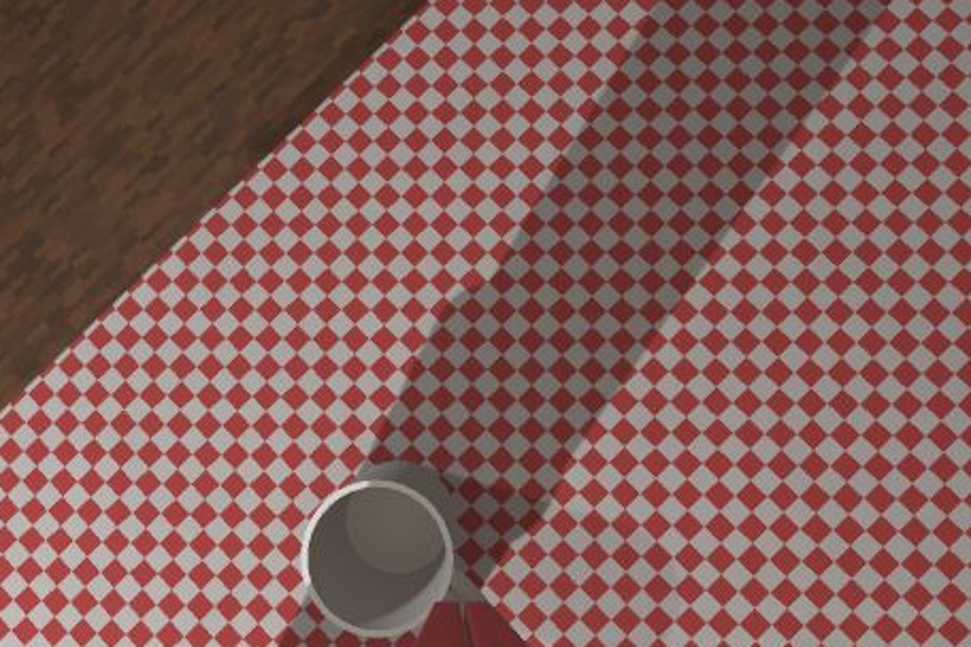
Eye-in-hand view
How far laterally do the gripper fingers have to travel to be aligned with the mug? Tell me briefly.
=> The side offset from the fingertips to the mug works out to 27 millimetres left.
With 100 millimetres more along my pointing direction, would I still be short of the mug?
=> Yes.
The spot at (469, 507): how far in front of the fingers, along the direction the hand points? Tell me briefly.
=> Looking down the gripper's axis, the fingertips are behind the spot at (469, 507) by 248 millimetres.
